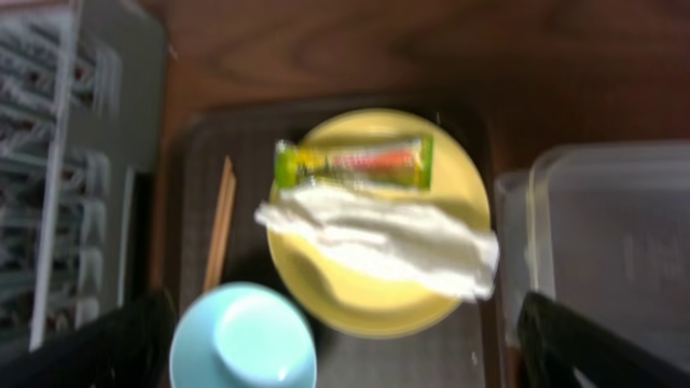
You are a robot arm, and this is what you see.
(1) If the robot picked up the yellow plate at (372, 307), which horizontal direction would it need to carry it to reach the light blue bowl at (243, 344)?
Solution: left
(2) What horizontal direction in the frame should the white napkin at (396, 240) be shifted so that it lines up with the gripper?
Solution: left
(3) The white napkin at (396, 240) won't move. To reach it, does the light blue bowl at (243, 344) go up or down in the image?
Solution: up
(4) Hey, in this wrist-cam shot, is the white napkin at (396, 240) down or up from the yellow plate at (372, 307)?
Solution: up
